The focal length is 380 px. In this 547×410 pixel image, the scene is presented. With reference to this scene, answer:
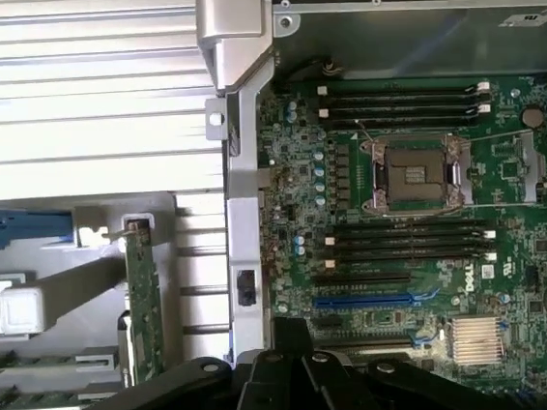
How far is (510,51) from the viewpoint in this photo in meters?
0.310

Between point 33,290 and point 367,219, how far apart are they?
0.906 ft

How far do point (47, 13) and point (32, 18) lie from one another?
0.055 feet

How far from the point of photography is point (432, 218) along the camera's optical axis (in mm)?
364

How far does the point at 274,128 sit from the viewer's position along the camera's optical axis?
1.177 ft

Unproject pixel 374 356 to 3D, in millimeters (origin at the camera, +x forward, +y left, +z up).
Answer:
(363, -96, -145)

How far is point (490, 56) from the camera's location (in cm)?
32.0

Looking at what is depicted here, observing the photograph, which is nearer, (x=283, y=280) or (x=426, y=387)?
(x=426, y=387)

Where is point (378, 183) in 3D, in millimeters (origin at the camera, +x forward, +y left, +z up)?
(361, -98, 20)

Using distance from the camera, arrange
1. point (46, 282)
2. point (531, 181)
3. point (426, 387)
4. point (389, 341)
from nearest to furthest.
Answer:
point (426, 387) < point (46, 282) < point (531, 181) < point (389, 341)

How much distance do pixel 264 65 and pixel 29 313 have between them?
0.683 ft

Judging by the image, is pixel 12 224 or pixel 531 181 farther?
pixel 531 181

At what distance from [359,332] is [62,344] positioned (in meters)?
0.291

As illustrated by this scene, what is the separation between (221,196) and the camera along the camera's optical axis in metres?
0.379

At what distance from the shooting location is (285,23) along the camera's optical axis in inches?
8.38

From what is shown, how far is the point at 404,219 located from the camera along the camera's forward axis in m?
0.363

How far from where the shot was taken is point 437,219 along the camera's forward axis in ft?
1.196

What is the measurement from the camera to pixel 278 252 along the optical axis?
0.360 meters

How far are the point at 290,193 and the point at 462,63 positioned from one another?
0.612 feet

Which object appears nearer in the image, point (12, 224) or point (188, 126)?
point (12, 224)

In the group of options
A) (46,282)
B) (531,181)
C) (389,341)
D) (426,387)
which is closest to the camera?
(426,387)

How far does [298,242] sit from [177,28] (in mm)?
244

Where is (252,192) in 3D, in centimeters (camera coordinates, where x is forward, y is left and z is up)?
(21.1, 1.2, 0.7)
